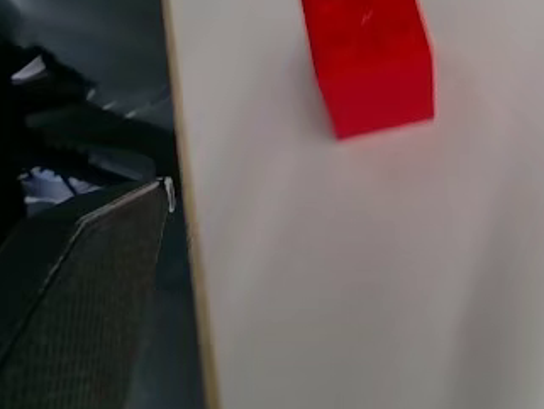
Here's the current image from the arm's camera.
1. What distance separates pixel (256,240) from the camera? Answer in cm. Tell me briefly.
19.4 cm.
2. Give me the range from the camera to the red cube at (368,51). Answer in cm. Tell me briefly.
That's 16.7 cm.
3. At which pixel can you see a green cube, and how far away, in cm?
I don't see the green cube anywhere in the frame.
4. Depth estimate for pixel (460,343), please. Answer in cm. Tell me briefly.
Roughly 17.0 cm.
